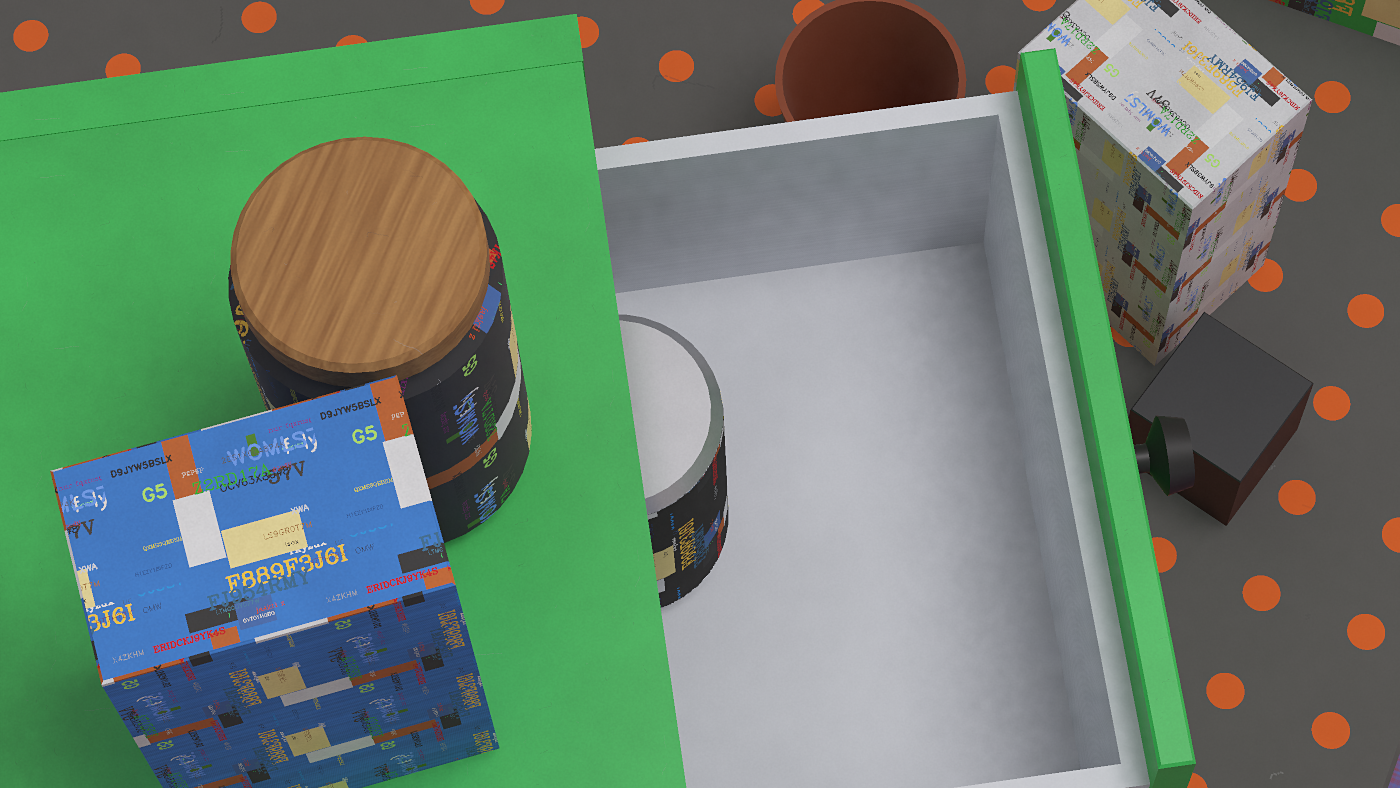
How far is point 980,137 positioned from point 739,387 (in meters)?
0.138

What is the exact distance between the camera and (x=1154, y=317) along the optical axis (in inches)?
59.51

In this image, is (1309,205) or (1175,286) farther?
(1309,205)

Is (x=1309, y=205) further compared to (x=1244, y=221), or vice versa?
(x=1309, y=205)

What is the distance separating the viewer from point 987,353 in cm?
136.3

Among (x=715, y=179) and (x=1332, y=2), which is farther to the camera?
(x=1332, y=2)

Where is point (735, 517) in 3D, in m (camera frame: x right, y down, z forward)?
(0.013, 0.045, 1.342)

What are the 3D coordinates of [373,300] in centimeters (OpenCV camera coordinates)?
(-9.2, -2.6, 104.4)

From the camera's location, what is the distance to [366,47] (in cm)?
124.1

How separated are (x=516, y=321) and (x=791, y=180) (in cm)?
14.5

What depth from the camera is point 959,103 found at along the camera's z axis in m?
1.280

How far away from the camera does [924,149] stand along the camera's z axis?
1296 millimetres

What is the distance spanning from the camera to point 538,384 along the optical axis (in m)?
1.196

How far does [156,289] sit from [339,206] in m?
0.174

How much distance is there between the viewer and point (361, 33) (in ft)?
5.306

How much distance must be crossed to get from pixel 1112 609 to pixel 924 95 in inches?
15.68

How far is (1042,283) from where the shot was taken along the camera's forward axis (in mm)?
1254
